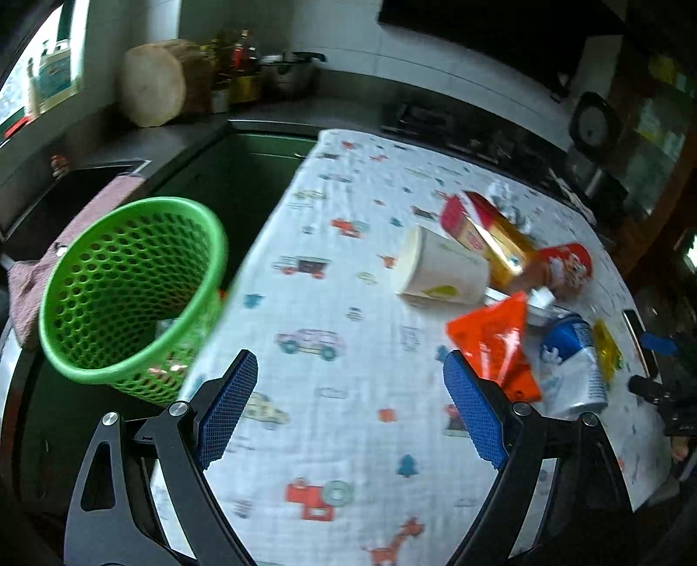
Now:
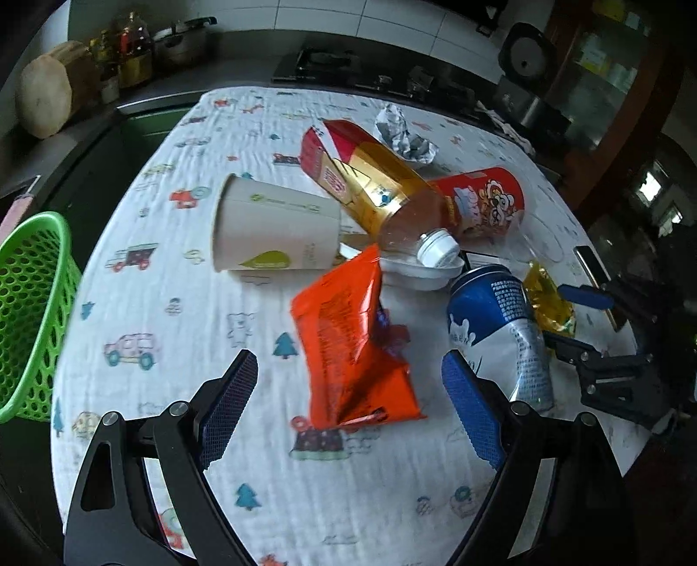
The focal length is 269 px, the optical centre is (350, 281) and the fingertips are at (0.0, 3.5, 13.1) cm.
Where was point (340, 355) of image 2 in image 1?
[492, 365]
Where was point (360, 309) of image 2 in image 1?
[511, 335]
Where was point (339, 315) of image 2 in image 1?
[495, 338]
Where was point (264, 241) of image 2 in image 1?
[445, 278]
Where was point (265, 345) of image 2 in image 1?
[429, 352]
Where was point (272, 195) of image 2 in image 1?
[452, 247]
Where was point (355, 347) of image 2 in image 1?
[505, 361]
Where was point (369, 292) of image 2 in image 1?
[519, 324]
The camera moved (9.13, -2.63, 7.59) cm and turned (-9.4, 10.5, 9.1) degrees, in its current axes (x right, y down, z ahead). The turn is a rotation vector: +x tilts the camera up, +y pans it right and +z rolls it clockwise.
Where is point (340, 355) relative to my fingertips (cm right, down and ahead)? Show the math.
Match in image 1: (492, 365)
Lens distortion: too large to triangulate
Depth by eye ≈ 13.3 cm
Right of the camera ≈ -0.6 cm
Down from the camera ≈ 3.8 cm
Offset = (right, down, depth) - fingertips = (-0.6, 3.8, 13.3) - (0.0, 3.5, 13.1) = (-0.6, 0.3, 0.2) cm
Would closing now pinch that exact spot? yes
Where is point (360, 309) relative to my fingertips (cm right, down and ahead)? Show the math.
Match in image 1: (511, 335)
Lens distortion: too large to triangulate
Depth by eye ≈ 13.2 cm
Right of the camera = (x - centre x) · depth / focal length = (360 - 350) · 13.2 / 269 = 0.5 cm
Down from the camera = (y - centre y) · depth / focal length = (309 - 281) · 13.2 / 269 = 1.4 cm
Offset = (right, down, depth) - fingertips = (0.5, 1.4, 13.2) - (0.0, 3.5, 13.1) = (0.5, -2.1, 0.1) cm
Would closing now pinch that exact spot? no
